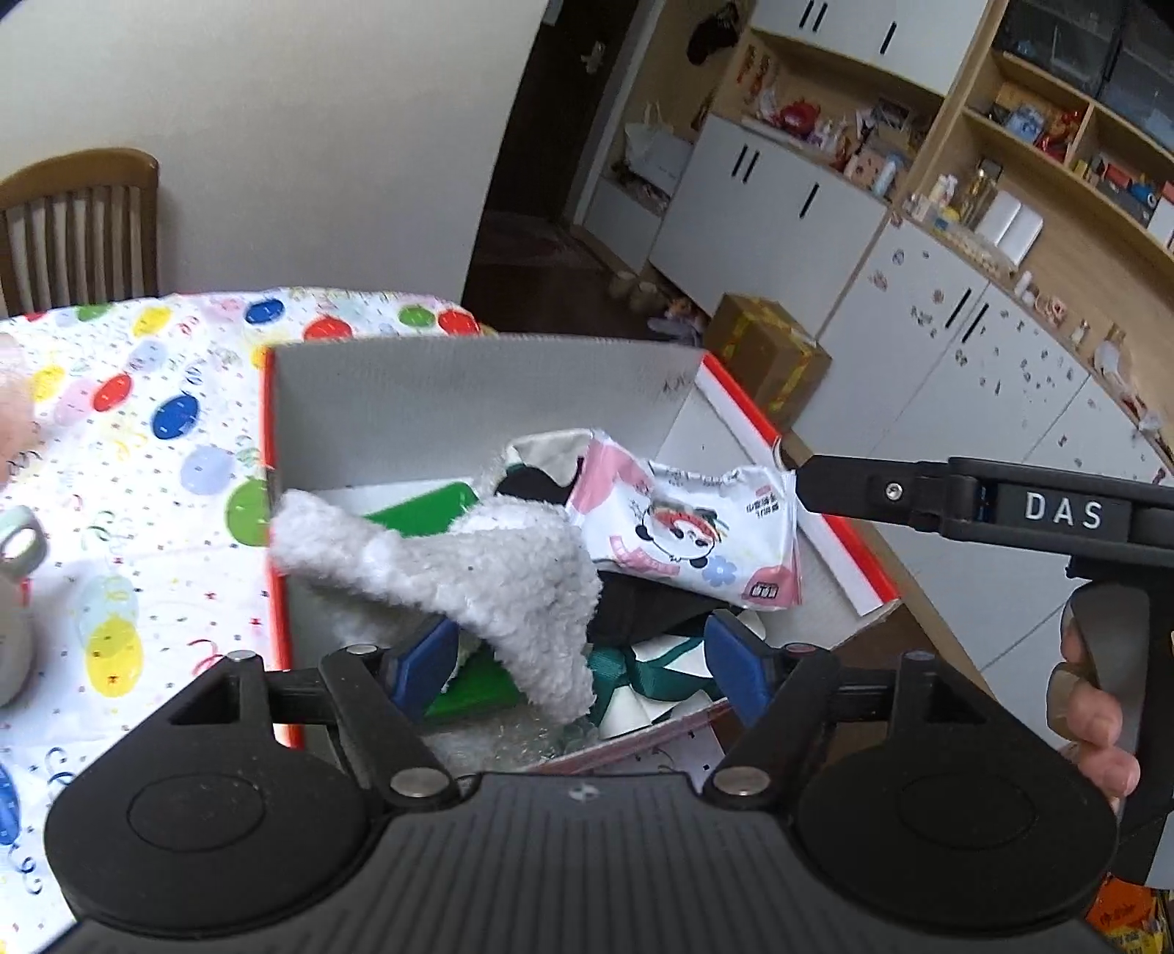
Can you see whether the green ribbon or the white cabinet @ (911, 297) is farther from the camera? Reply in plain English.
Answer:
the white cabinet
